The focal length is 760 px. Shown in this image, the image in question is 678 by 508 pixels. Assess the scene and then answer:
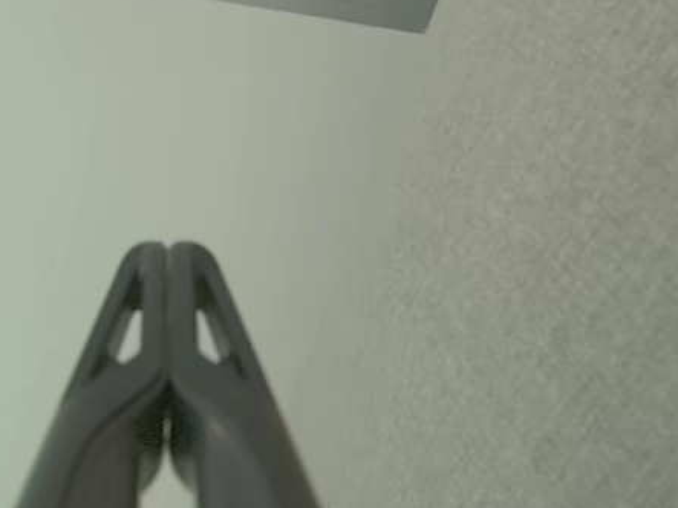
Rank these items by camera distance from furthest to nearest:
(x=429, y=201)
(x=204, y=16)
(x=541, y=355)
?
(x=204, y=16)
(x=429, y=201)
(x=541, y=355)

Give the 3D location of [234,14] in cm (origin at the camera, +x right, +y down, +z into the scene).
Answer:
(-9.3, -21.7, 66.7)

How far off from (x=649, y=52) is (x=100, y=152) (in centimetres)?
59.2

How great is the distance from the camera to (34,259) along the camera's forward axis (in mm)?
772

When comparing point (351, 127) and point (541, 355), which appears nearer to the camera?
point (541, 355)

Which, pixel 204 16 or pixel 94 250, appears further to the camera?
pixel 94 250

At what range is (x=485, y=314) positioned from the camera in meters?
0.281

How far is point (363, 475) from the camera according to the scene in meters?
0.365

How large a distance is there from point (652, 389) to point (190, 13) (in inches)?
22.00

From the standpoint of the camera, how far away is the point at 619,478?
0.210 m

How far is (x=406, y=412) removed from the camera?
332mm

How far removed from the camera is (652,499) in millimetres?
199

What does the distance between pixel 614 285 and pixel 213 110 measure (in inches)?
21.62

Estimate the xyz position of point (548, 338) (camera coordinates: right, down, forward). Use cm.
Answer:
(6.1, 2.5, 24.5)

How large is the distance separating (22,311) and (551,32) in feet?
2.314

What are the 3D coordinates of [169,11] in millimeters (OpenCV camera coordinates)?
(-151, -219, 654)

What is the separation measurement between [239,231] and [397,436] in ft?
1.599

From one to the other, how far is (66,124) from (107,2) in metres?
0.128

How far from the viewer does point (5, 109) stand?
67.3cm

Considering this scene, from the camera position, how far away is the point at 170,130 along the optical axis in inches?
28.22

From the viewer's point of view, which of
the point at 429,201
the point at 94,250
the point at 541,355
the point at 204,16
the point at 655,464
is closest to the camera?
the point at 655,464

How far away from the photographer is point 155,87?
69.0cm

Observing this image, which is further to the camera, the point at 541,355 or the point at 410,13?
the point at 410,13
